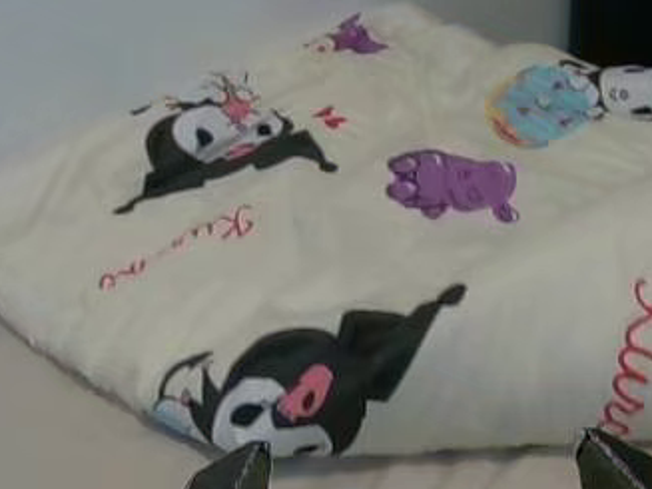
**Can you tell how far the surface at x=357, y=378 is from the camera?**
Depth: 18.5 inches.

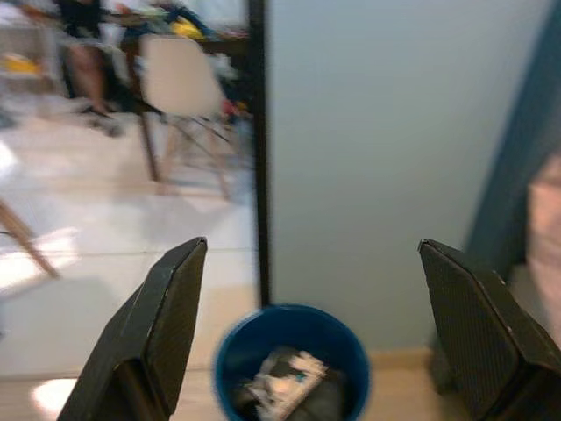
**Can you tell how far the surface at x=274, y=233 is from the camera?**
Depth: 27.2 inches.

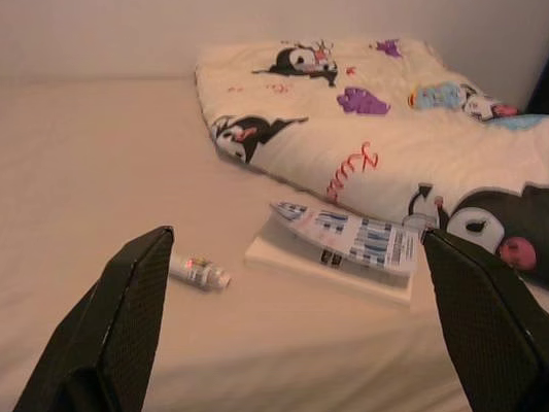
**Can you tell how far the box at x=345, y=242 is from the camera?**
Depth: 20.2 inches.

